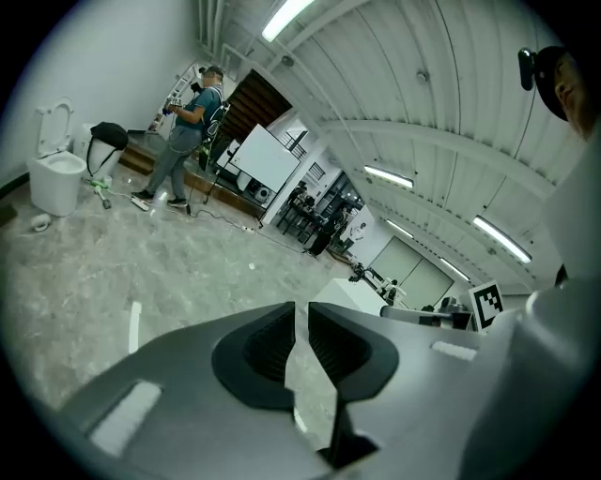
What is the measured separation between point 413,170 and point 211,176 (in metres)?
4.15

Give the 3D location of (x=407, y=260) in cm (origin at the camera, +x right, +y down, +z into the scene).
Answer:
(439.0, 103.3, 508.9)

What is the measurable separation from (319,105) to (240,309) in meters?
3.60

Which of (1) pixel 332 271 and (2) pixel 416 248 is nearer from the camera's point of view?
(1) pixel 332 271

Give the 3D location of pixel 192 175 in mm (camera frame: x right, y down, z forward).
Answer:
(-2059, -1133, 2167)

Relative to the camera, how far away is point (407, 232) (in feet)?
14.33

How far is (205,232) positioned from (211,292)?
0.91 m

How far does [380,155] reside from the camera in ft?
8.23

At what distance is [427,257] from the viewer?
177.72 inches

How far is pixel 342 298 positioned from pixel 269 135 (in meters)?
2.82

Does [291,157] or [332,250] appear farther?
[332,250]

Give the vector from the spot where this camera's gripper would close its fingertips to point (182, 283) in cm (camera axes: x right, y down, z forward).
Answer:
(-93.6, 32.2, 76.8)

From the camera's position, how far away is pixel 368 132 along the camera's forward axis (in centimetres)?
215.6

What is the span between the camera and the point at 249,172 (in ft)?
8.04

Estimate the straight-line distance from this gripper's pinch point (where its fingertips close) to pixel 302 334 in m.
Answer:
1.51

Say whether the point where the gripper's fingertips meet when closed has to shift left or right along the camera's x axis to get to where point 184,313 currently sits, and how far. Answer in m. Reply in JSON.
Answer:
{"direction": "left", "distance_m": 0.798}

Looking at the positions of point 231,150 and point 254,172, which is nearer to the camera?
point 254,172

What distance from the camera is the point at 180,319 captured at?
0.67 m

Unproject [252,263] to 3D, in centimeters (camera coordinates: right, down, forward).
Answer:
(-64.6, 36.9, 175.7)

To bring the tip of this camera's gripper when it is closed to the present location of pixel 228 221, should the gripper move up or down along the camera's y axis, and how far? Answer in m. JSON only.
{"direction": "up", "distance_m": 0.291}

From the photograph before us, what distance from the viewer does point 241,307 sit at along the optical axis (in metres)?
1.10

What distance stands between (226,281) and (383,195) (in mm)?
4773

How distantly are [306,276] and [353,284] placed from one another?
0.96 metres

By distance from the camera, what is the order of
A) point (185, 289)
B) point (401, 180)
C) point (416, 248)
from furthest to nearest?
1. point (416, 248)
2. point (401, 180)
3. point (185, 289)

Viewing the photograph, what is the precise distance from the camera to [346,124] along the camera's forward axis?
207.1 centimetres

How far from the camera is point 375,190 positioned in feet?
14.18

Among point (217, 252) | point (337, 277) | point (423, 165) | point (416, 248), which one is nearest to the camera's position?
point (217, 252)
